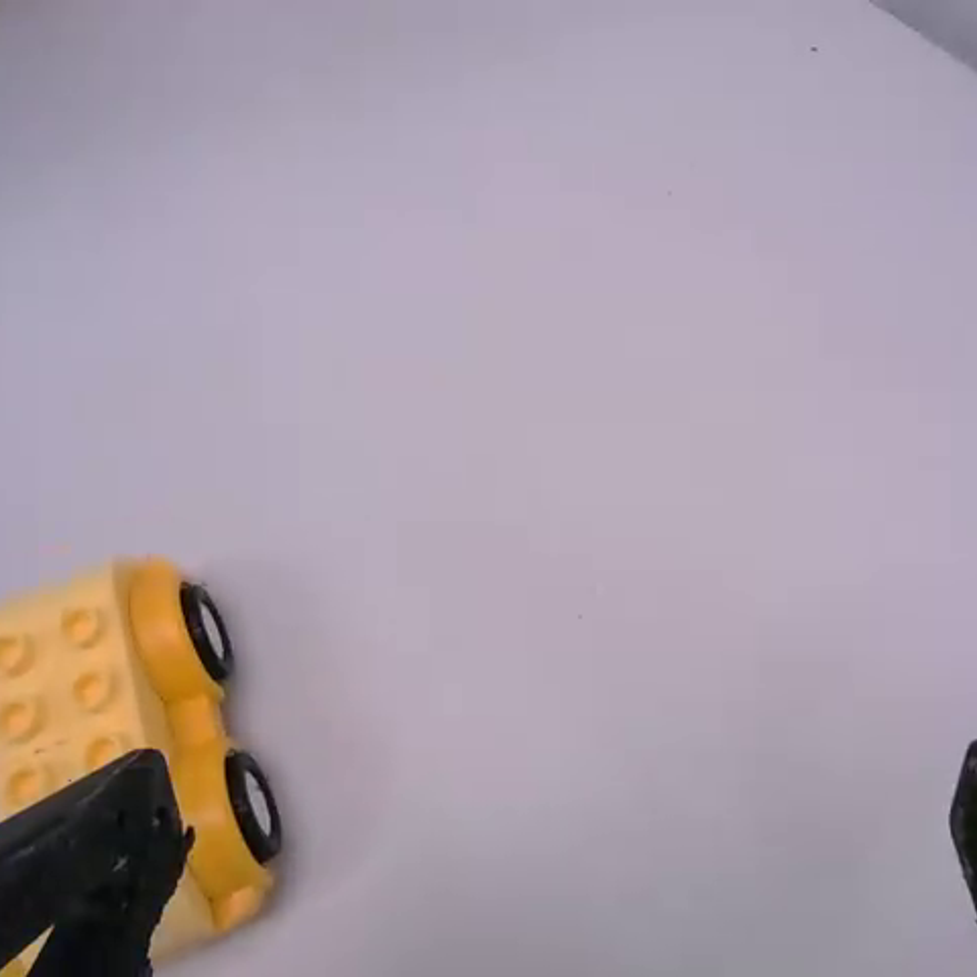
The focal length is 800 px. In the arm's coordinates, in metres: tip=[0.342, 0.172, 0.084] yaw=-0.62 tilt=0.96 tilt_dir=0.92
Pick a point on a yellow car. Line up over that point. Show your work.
Yellow car: pixel (102, 731)
Spot straight below the gripper: (544, 869)
Error right in the image ≈ -0.100 m
Error up in the image ≈ 0.025 m
Image right, in the arm's axes = (cos(yaw), sin(yaw)) = (cos(-0.62), sin(-0.62)) = (0.814, -0.581)
Image up, in the arm's axes = (-sin(yaw), cos(yaw)) = (0.581, 0.814)
Move = error right × image right + error up × image up = -0.100 × (0.814, -0.581) + 0.025 × (0.581, 0.814) = (-0.067, 0.078) m
Goal = tip + move = (0.342, 0.172) + (-0.067, 0.078) = (0.275, 0.250) m
Length of the move = √((-0.067)² + 0.078²) = 0.103 m
Lined up to begin with (within 0.02 m)? 0.103 ≥ 0.02, so no
